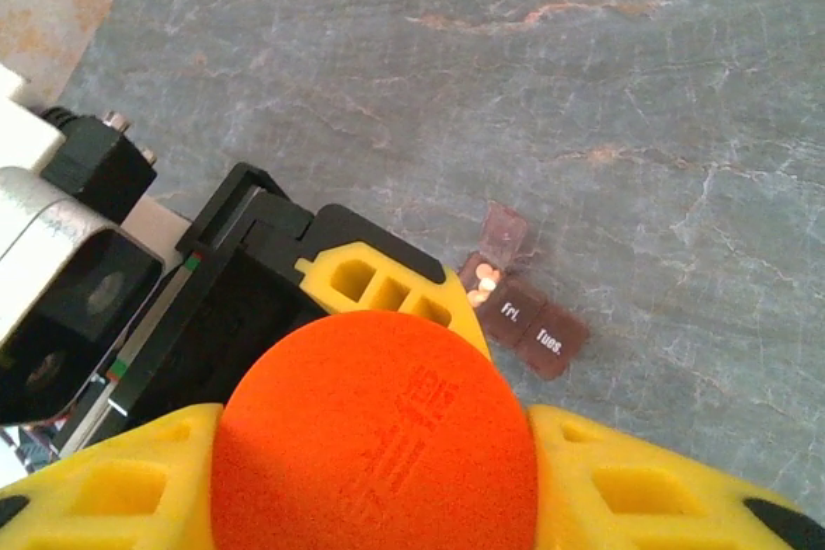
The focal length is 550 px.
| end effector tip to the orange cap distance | 0.019 meters |
